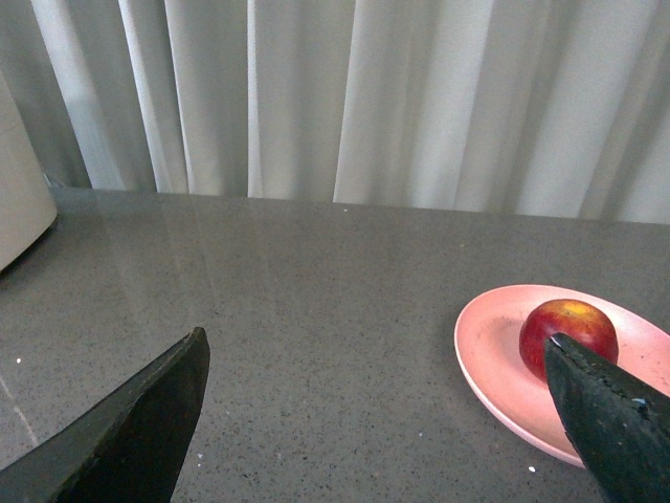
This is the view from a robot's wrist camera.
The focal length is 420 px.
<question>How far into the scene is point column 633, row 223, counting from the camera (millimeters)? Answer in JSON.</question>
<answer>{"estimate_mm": 689}</answer>
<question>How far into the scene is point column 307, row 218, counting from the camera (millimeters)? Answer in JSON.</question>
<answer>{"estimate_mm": 699}</answer>
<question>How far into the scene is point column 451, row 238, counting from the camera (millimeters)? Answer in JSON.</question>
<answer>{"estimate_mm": 638}</answer>
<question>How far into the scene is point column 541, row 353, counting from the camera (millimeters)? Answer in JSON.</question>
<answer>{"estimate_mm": 372}</answer>
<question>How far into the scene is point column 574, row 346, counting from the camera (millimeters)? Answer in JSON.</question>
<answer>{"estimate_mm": 91}</answer>
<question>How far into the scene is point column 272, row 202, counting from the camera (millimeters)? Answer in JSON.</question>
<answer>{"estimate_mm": 754}</answer>
